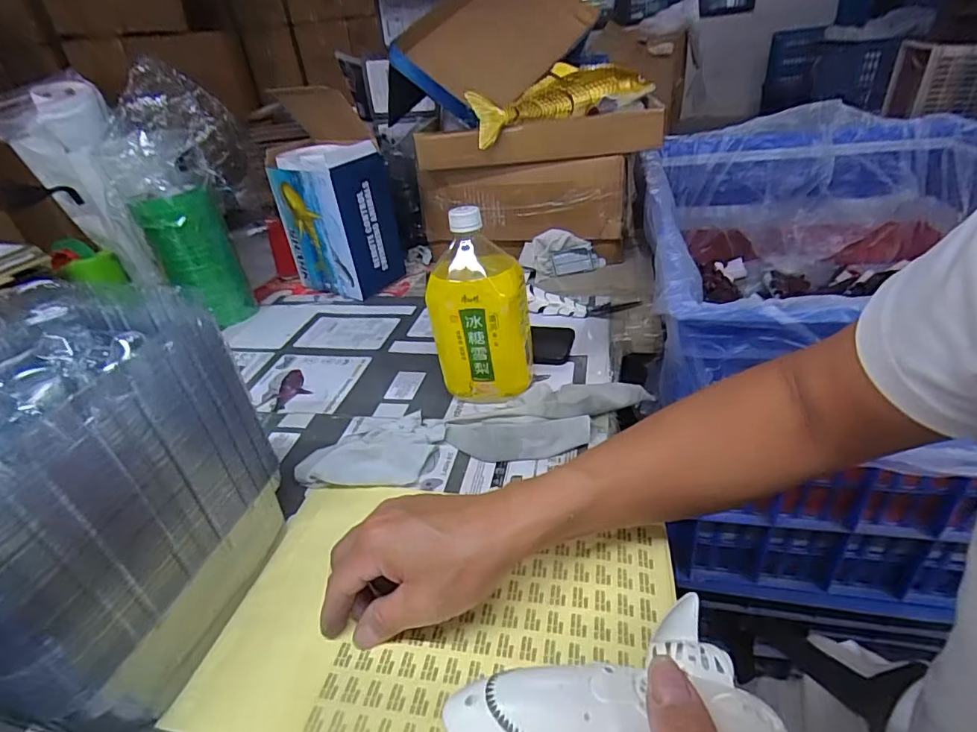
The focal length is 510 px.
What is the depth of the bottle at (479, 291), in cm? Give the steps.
Opposite edges: (466, 204), (486, 402)
Real size ≈ 20.7 cm
Size in the image = sqrt((486 - 466)^2 + (402 - 204)^2) = 199 px
Distance = focal length * real size / size in the image = 510 * 20.7 / 199 = 53.1 cm
